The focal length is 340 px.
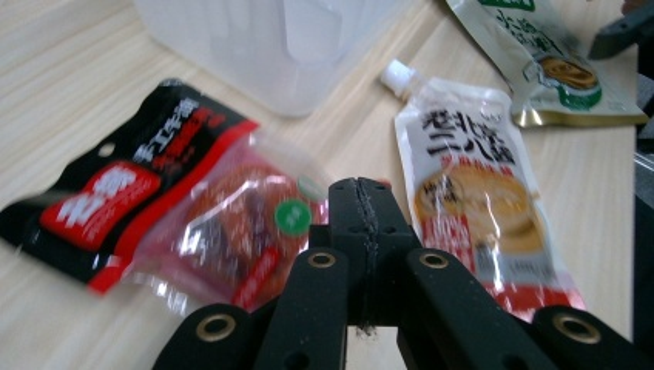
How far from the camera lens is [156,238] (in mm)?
142

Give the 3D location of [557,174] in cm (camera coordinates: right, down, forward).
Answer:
(15.2, -0.7, 22.0)

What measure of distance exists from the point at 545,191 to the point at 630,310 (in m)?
0.08

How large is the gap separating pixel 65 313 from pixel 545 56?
0.34 metres

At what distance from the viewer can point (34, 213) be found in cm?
13.8

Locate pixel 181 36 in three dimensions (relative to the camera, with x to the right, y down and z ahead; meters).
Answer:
(-0.085, -0.086, 0.193)

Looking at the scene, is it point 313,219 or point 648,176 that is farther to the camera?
point 648,176

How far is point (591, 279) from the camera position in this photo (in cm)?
18.7

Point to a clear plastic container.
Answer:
[270, 39]

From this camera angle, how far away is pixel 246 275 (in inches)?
5.49

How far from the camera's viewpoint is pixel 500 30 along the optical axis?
27.1cm

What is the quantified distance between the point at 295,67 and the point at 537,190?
162 mm

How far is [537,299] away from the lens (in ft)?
0.52

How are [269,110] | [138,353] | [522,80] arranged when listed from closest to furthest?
[138,353]
[269,110]
[522,80]

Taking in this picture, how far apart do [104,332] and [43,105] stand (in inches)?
5.14

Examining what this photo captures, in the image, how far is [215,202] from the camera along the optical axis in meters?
0.15

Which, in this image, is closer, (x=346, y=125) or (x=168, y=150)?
(x=168, y=150)

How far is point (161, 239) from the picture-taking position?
142 millimetres
